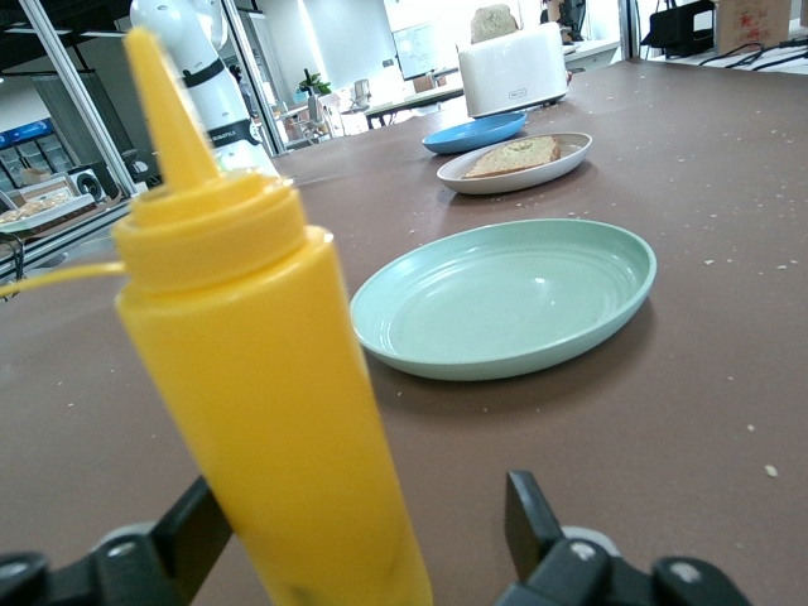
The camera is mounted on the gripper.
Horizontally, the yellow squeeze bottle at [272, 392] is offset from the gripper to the left.
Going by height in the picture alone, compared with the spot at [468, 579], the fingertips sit higher.
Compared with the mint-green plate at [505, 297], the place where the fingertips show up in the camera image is lower.
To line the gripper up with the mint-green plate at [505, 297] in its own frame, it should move 8.1 cm to the right and 4.4 cm up.
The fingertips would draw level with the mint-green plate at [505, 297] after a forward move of 18.5 cm.
